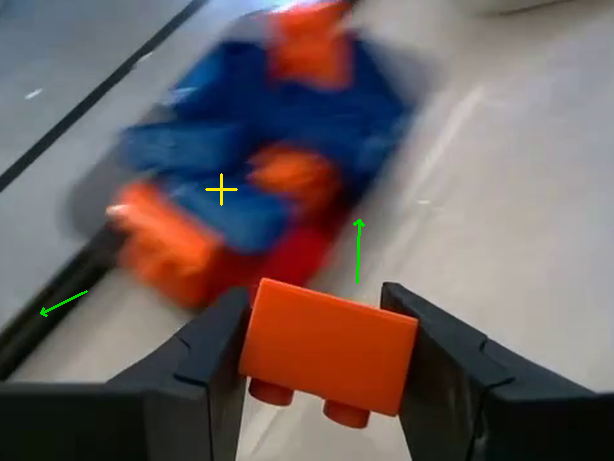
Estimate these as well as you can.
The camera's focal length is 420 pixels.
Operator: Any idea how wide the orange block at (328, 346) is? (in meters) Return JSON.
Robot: {"answer_m": 0.019}
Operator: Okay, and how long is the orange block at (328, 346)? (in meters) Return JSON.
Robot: {"answer_m": 0.032}
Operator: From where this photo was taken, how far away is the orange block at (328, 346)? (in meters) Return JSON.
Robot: {"answer_m": 0.080}
